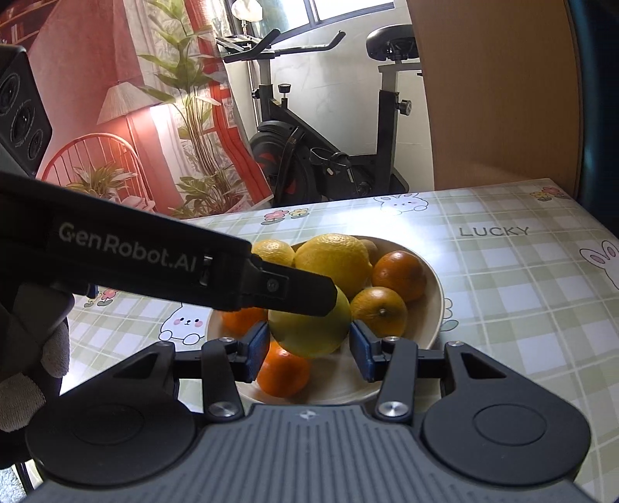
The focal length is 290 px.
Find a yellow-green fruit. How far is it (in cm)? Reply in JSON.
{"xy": [304, 336], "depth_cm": 12.2}
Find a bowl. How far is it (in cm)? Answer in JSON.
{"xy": [336, 381], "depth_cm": 18.0}
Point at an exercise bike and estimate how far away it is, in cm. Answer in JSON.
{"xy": [284, 133], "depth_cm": 112.6}
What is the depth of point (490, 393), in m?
0.054
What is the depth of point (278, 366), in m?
0.169
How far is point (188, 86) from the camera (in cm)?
91.5
